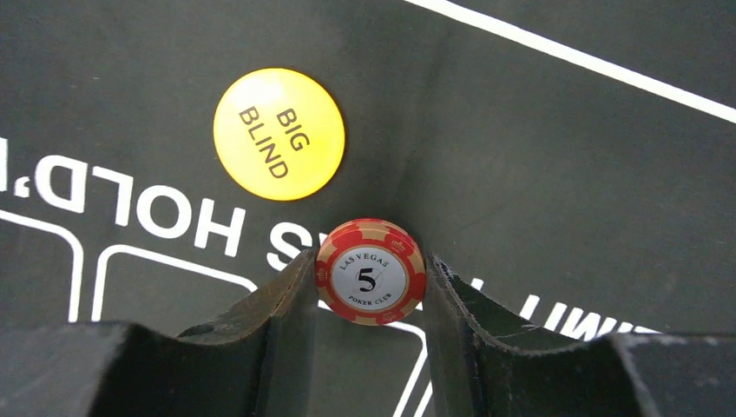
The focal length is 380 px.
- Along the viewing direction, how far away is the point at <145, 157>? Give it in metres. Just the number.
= 0.146
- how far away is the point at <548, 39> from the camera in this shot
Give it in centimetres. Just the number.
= 13.4
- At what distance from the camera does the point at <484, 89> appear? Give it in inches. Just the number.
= 5.5
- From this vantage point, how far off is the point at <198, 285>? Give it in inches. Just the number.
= 6.4
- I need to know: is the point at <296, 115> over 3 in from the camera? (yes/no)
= Yes.
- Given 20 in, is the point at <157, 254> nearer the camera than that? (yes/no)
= Yes.
